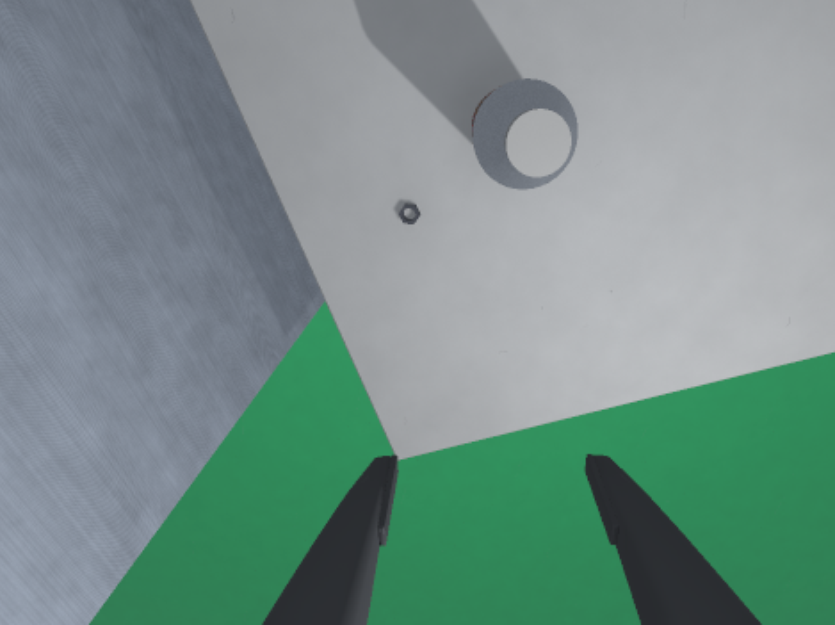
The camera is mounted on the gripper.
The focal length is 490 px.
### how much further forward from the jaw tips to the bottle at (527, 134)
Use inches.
4.3 inches forward.

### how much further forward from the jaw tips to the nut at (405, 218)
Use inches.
11.6 inches forward.

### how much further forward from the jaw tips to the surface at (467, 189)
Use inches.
11.8 inches forward.

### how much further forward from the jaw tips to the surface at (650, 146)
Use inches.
11.7 inches forward.

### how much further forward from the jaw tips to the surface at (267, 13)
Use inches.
11.8 inches forward.

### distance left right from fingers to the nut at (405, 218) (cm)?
5.8 centimetres to the left, approximately.

